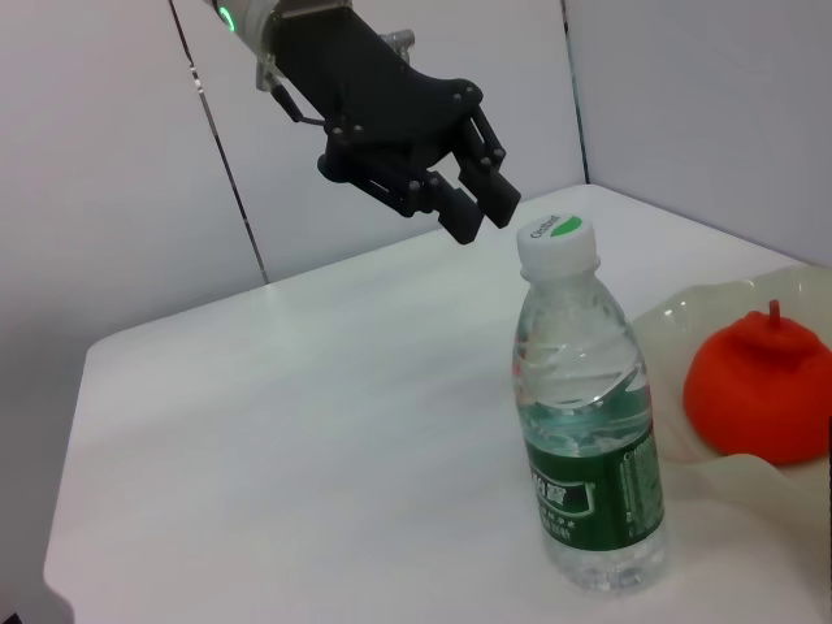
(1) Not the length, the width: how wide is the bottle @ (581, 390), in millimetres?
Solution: ~58 mm
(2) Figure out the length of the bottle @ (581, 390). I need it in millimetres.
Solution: ~183 mm
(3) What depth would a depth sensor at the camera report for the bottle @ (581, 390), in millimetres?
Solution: ~339 mm
